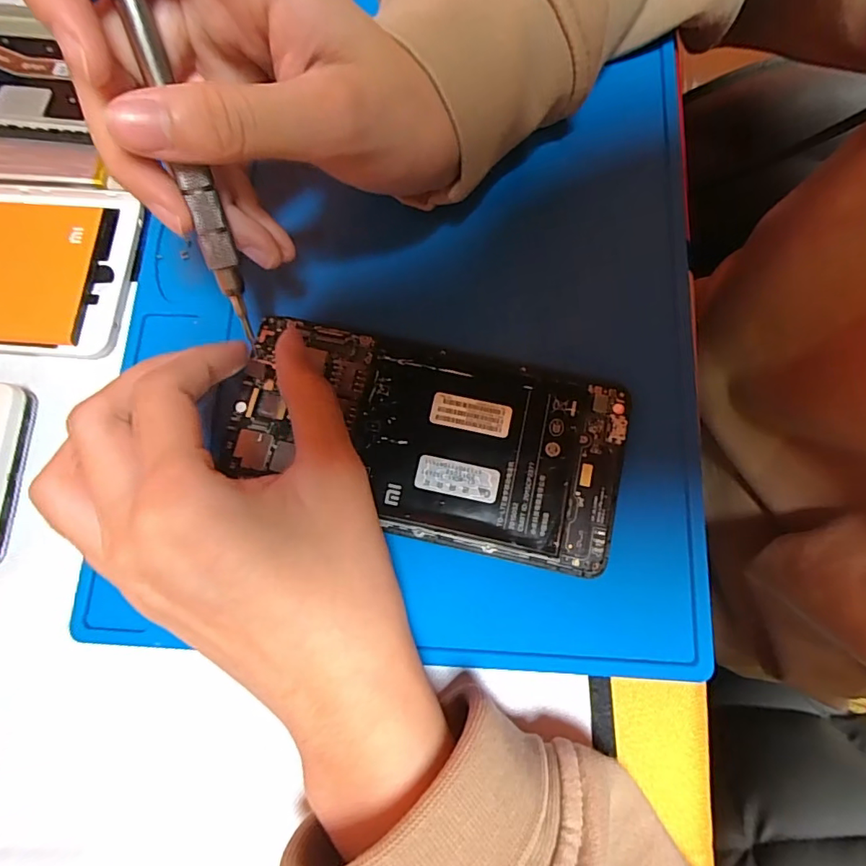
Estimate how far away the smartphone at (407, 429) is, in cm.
19.6
